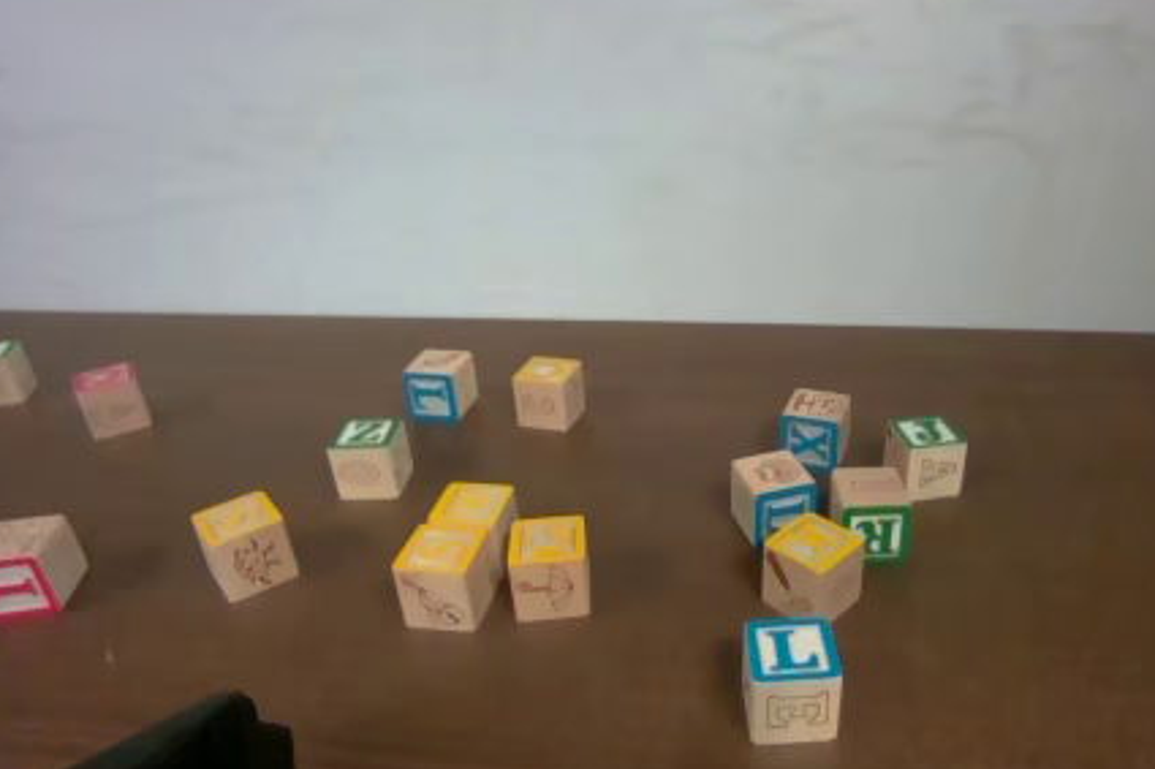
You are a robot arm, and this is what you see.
To make the block located at (794, 675) bump the wooden cube located at (245, 536) by a sideways shove, should the shove go leftward or rightward, as the camera sees it?
Answer: leftward
If the image is cropped to the columns between its right edge and the block located at (794, 675)'s center, is the wooden cube located at (245, 536)'s center inside the crop?
Answer: no
